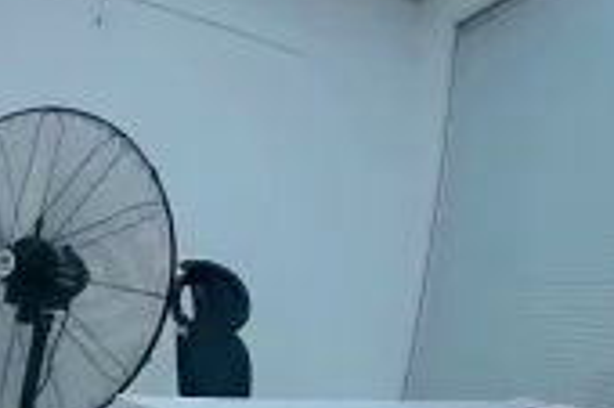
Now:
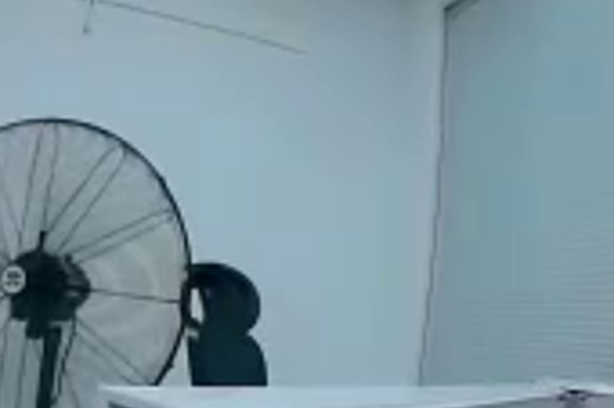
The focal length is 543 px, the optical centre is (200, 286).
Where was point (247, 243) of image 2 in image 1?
[238, 244]
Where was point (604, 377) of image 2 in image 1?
[584, 403]
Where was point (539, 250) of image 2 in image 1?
[531, 272]
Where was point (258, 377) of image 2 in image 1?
[246, 379]
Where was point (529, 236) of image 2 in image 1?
[522, 257]
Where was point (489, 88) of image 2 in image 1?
[494, 108]
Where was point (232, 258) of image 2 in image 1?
[225, 258]
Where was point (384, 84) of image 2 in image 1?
[391, 96]
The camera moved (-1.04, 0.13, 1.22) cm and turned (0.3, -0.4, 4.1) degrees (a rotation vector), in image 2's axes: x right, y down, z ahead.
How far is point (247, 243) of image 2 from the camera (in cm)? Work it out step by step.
In image 1: (238, 244)
Lens distortion: small
With the camera's turn undone = (238, 244) rotated by (-0.3, 0.4, -4.1) degrees = (239, 244)
Shift in x = 239 − 247 = -8 px, too small to triangulate
Depth ≈ 192.5 cm
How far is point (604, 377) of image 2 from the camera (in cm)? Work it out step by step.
In image 1: (584, 403)
Lens distortion: too large to triangulate
Depth ≈ 112.7 cm
